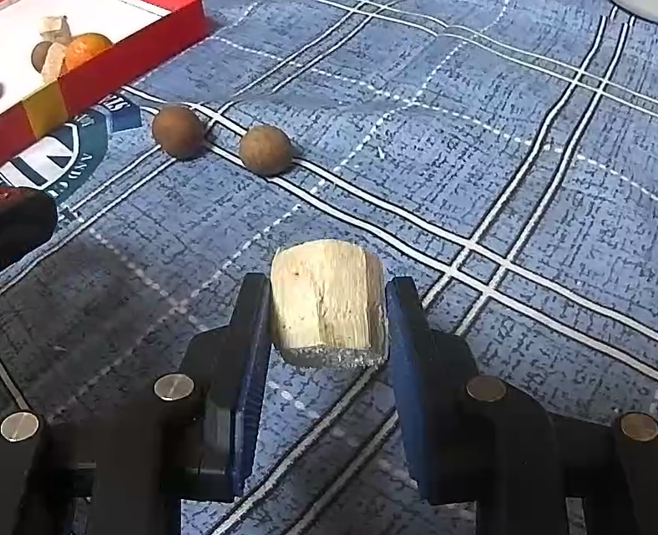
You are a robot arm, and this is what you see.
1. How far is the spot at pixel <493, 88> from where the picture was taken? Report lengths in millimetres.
248
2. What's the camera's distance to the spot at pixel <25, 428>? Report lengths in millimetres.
67
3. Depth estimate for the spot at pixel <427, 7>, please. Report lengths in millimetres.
313
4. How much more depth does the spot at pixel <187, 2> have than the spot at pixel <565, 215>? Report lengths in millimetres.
116
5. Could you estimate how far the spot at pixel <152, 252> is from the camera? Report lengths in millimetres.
199
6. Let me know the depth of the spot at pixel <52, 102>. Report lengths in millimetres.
253
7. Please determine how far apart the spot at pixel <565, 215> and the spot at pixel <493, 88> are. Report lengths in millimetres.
92
